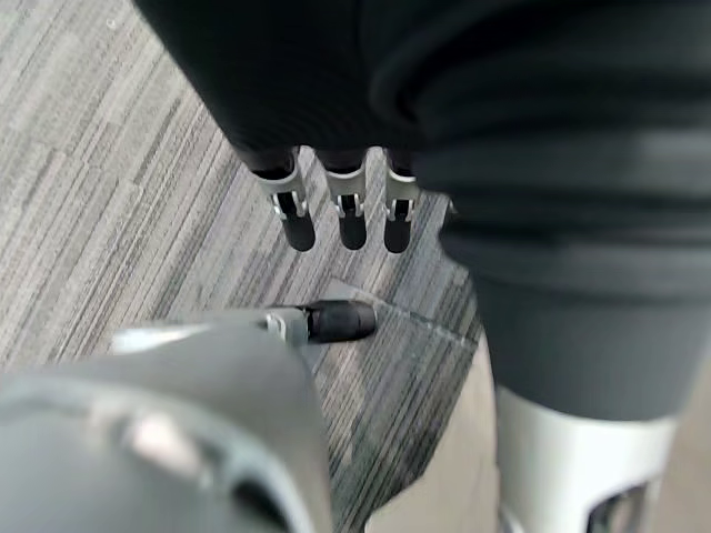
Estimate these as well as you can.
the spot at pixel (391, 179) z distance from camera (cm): 15
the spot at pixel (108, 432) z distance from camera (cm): 9
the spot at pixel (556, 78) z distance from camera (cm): 4
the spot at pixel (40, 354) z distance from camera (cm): 57
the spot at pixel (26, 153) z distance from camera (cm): 59
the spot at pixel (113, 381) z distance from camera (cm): 11
